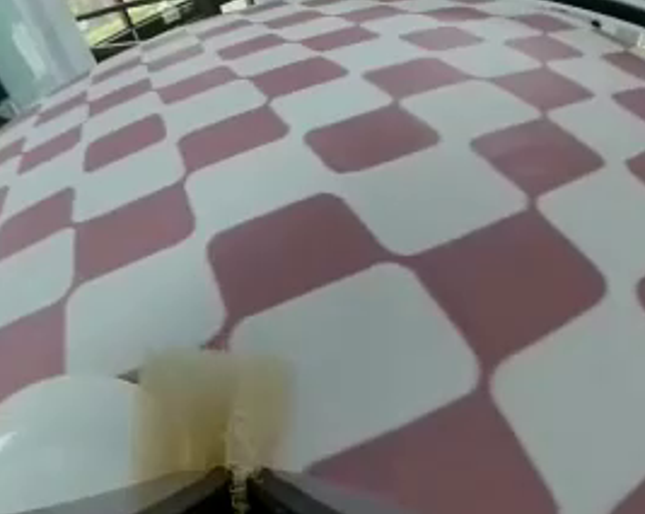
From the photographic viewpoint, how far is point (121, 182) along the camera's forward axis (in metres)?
0.250

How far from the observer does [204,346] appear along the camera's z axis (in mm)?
155

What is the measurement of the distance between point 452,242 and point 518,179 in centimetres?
7.0

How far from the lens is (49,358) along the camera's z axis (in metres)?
0.153

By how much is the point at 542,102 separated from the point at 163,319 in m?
0.316

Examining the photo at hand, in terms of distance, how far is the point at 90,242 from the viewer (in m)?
0.209

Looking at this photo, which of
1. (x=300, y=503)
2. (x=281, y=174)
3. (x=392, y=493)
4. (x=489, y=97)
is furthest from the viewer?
(x=489, y=97)

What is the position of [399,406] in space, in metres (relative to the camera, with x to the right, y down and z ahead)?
(0.031, 0.056, 0.133)

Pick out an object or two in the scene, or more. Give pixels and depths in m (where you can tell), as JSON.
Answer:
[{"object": "sponge", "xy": [216, 409]}, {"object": "plate", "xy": [39, 445], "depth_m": 0.116}]

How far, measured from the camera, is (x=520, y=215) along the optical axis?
7.57 inches

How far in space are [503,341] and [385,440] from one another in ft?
0.214

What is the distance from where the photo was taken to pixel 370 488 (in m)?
0.115

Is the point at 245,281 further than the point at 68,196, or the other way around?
the point at 68,196

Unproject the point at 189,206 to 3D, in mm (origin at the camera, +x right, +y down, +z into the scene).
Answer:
(-84, -33, 220)

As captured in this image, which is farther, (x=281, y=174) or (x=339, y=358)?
(x=281, y=174)

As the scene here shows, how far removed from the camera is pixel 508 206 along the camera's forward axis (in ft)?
0.649

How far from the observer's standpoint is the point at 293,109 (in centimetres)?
28.9

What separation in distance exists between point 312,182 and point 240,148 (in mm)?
73
